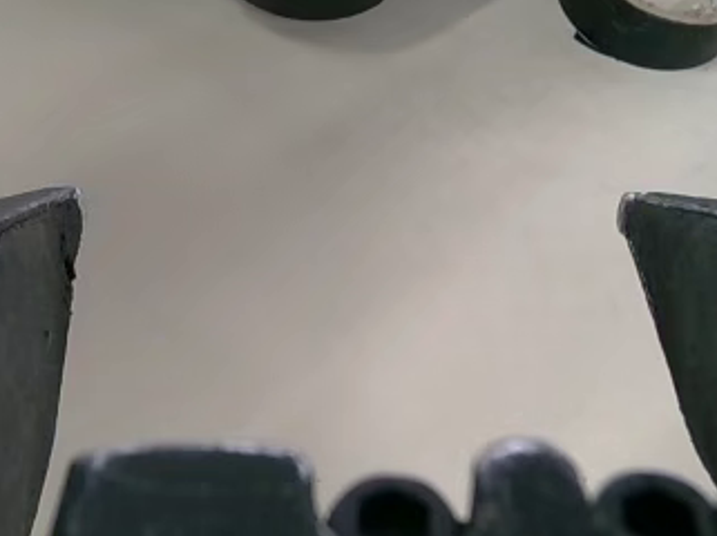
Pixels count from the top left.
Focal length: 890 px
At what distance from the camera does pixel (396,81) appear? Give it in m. 0.23 metres
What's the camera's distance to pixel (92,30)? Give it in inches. 9 inches
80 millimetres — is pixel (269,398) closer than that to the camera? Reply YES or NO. NO
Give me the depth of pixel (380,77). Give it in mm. 227 millimetres
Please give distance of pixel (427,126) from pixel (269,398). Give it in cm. 8 centimetres
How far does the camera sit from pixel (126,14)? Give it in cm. 22 centimetres
